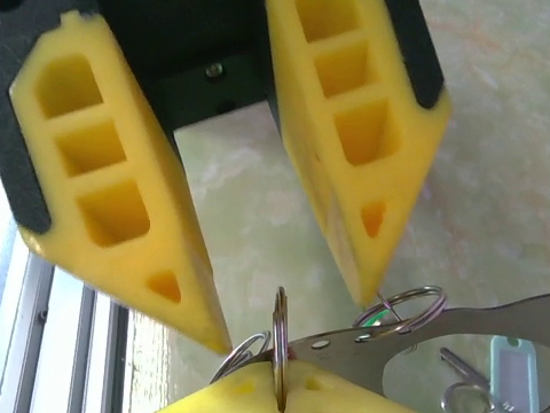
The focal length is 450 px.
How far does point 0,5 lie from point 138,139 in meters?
0.04

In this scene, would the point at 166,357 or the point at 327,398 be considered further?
the point at 166,357

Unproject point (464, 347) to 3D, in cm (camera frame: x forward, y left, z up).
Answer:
(23.8, -10.2, -7.5)

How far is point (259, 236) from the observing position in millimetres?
283

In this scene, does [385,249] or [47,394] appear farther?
[47,394]

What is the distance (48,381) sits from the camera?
0.803ft

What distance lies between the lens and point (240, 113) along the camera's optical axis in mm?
345

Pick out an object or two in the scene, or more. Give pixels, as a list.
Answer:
- thin ring [279, 320]

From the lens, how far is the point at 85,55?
0.256ft

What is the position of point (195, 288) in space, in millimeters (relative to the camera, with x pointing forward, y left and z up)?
(75, 13, -14)

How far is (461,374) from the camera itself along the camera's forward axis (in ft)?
0.76

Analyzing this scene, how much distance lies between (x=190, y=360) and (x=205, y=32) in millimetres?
185

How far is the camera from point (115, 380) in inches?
9.55

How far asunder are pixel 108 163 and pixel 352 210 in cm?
4.6

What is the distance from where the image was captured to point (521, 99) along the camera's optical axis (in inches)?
13.16

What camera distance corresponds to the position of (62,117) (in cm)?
7.6

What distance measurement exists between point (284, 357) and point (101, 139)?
0.05m

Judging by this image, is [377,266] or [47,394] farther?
[47,394]
